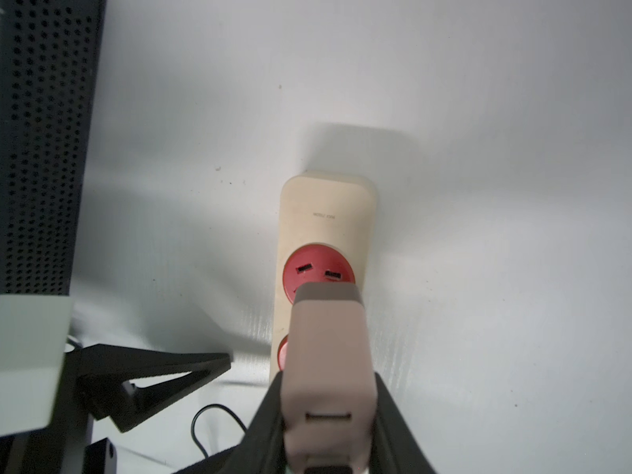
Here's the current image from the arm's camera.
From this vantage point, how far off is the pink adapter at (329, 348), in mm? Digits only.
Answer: 78
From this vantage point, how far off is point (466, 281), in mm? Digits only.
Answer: 144
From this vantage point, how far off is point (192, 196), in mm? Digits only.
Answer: 171
